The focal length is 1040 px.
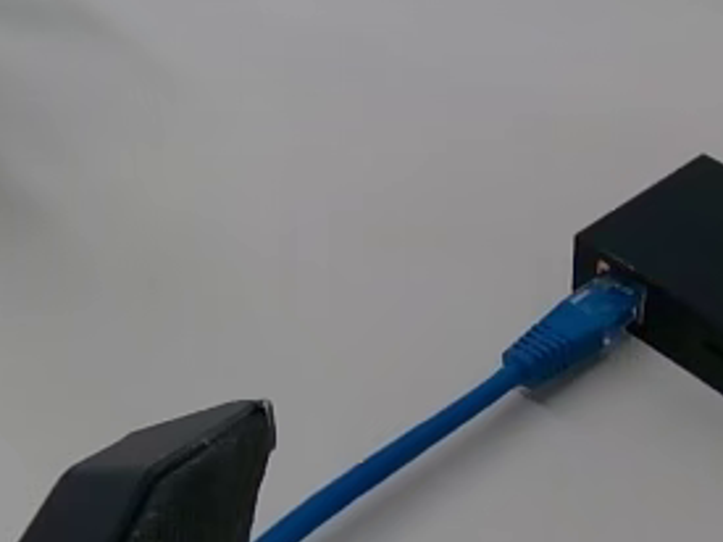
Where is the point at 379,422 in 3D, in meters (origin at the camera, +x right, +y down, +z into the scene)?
(0.004, 0.031, 0.210)

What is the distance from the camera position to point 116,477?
0.260ft

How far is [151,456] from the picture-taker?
0.08m

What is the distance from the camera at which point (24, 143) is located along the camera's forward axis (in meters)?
0.30

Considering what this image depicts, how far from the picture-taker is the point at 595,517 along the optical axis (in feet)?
0.62

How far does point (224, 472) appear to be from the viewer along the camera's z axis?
91 millimetres

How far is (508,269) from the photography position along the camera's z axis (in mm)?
242

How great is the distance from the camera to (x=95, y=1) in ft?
1.18

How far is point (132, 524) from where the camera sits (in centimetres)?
7.3

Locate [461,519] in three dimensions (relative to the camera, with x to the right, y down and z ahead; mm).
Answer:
(19, 46, 191)

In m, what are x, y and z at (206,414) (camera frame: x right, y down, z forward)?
(-0.014, 0.013, 0.099)

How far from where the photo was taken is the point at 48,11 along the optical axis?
356 millimetres

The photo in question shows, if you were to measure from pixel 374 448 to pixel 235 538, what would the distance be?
0.369 ft
